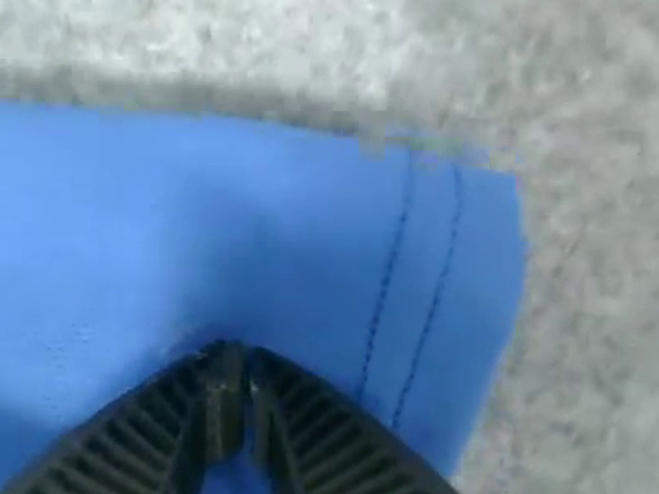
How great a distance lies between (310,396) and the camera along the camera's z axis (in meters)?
0.11

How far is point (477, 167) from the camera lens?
11.9 centimetres

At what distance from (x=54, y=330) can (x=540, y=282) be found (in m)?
0.08

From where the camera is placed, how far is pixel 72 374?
11.4 cm

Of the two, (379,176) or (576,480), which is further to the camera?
(576,480)

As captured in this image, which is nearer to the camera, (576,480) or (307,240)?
(307,240)

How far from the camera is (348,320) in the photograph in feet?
0.39

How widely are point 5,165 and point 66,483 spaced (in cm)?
4.6

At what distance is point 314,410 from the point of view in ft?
0.36

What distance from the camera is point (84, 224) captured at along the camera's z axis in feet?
0.36

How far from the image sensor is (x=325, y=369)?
12.2 cm

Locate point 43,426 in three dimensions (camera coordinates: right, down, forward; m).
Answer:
(-0.045, 0.028, 0.115)

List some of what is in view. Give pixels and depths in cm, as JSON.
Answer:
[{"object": "blue shirt", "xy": [85, 225], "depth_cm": 10.9}]

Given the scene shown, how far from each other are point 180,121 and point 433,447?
0.07 meters

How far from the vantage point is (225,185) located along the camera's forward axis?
11.0 cm

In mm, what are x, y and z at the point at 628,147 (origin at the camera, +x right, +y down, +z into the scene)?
(48, -16, 122)

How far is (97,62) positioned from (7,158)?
19 mm

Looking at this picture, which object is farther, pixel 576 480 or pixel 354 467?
pixel 576 480
